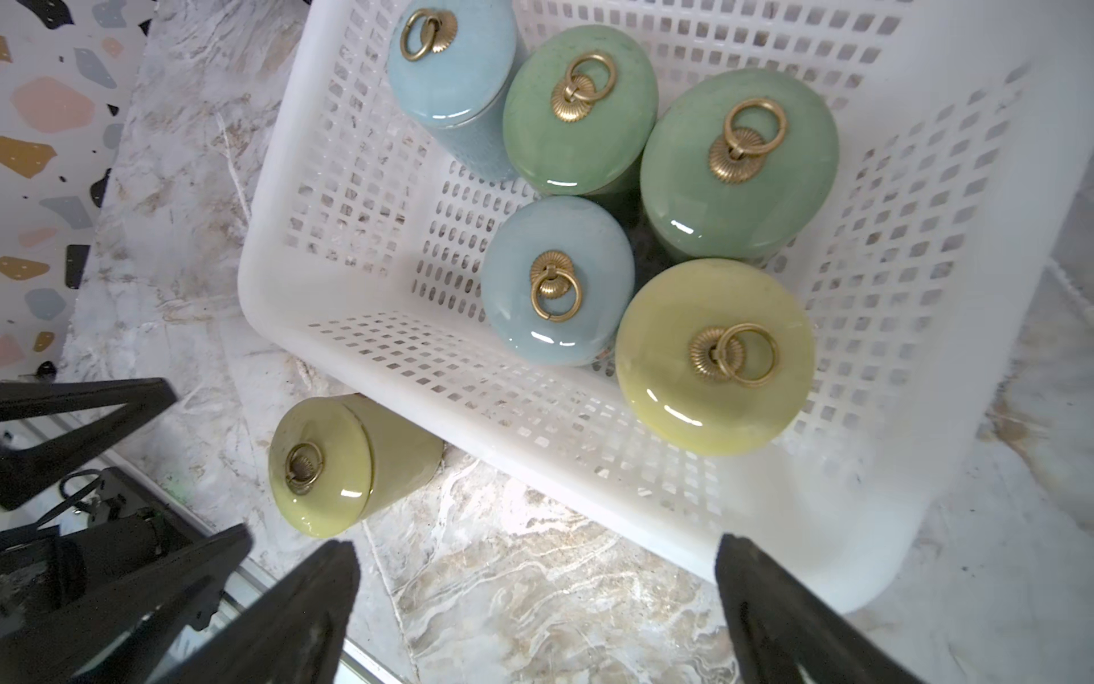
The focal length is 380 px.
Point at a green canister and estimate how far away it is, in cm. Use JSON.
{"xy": [579, 117], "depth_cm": 18.2}
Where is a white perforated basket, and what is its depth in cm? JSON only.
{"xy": [955, 89], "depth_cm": 16.7}
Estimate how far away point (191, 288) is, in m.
0.399
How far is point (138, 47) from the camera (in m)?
0.477
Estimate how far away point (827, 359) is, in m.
0.191
